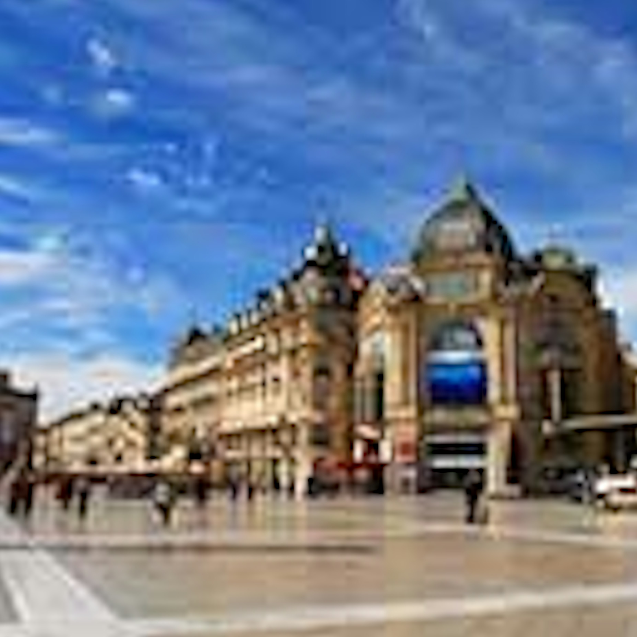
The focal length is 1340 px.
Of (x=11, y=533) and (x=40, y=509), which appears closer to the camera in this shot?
(x=11, y=533)

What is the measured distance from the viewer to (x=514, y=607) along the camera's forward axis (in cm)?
1693

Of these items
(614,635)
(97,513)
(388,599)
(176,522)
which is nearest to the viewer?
(614,635)

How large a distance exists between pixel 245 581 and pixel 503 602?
4708 mm

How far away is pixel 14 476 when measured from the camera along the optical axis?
2455 inches

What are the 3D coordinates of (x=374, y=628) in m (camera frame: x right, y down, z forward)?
(0.62, 3.40, 14.77)

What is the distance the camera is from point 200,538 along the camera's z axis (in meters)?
34.6

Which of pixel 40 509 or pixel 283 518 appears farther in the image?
pixel 40 509

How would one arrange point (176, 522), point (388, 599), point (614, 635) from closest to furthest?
point (614, 635) → point (388, 599) → point (176, 522)

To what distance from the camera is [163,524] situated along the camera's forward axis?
43798 millimetres

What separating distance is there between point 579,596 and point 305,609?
4.30 metres

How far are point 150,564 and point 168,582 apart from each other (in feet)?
13.1

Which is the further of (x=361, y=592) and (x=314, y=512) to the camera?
(x=314, y=512)

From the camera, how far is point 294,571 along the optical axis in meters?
22.5

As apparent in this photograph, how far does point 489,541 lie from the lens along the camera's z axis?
34326mm

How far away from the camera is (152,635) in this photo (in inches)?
553

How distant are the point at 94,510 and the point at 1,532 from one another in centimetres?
2290

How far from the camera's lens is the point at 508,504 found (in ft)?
248

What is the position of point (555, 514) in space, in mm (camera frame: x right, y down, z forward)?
(9913, 8173, 56176)

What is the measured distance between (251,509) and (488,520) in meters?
16.4

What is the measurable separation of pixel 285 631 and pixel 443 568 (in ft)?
32.5

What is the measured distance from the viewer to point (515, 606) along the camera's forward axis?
1712cm

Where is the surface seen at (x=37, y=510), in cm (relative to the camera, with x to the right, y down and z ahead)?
(-1285, 882, 6158)
